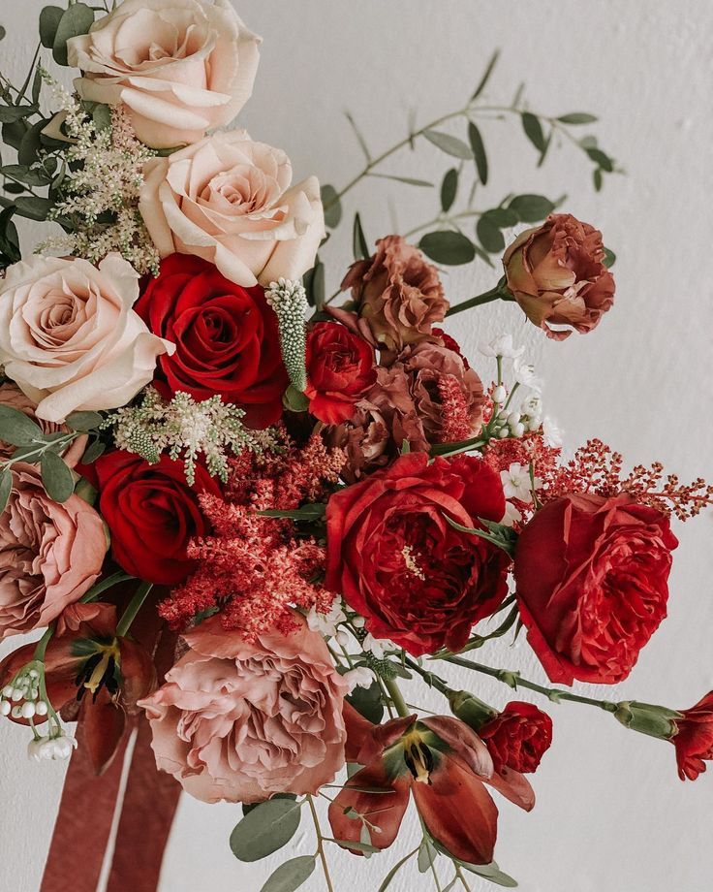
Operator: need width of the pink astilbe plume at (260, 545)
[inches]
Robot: 2.7 in
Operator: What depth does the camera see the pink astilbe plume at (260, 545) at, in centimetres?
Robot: 51.5 cm
